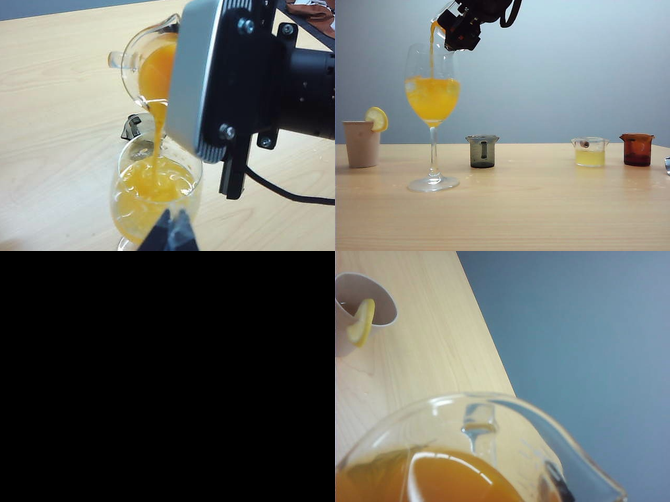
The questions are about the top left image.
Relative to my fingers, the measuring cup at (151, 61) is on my left.
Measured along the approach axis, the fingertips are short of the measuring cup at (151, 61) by 13.1 centimetres.
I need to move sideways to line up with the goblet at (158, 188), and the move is 2.8 centimetres to the left.
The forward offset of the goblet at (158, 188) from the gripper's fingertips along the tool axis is 11.4 centimetres.
